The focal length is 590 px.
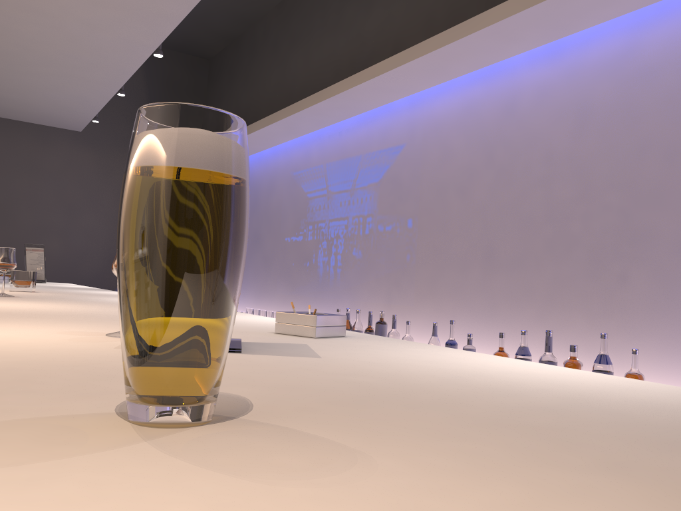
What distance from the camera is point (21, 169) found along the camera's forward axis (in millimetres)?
6349

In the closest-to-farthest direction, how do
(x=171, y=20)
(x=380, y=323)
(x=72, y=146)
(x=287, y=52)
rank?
1. (x=171, y=20)
2. (x=380, y=323)
3. (x=287, y=52)
4. (x=72, y=146)

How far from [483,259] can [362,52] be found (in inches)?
82.6

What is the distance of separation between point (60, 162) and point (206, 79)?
6.79 feet

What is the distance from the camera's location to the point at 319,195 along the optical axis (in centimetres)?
487

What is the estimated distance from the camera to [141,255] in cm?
44

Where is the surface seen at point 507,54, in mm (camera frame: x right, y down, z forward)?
(854, -1024, 3011)

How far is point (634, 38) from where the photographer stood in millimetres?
2638

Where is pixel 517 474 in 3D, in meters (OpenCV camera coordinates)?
(0.12, 0.14, 0.39)

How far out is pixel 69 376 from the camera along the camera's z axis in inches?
25.5

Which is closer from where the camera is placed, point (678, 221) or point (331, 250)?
point (678, 221)

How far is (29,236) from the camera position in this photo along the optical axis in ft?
20.9

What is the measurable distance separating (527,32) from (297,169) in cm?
280

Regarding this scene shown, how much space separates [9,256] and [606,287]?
254 cm

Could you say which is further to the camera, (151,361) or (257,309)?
(257,309)

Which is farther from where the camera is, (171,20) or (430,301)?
(430,301)

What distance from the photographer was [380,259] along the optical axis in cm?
410

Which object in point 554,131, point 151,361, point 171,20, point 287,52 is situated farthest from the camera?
point 287,52

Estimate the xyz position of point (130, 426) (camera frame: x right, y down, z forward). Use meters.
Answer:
(-0.16, 0.13, 0.45)

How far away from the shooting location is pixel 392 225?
4.02m

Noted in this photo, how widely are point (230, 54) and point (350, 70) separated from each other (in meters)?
2.78

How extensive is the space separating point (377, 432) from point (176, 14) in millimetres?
3127

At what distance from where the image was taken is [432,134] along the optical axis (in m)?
3.74
